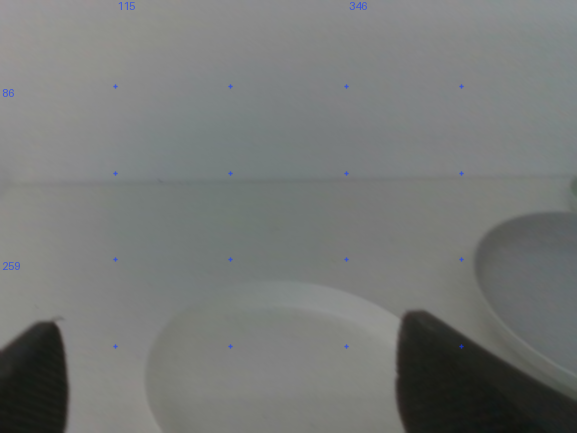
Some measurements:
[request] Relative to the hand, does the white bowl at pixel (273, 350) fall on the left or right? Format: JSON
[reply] {"value": "right"}
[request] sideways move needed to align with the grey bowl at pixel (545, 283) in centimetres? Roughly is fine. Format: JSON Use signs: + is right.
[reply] {"right_cm": 27}
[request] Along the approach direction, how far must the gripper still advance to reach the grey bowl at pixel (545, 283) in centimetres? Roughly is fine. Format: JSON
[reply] {"value_cm": 31}
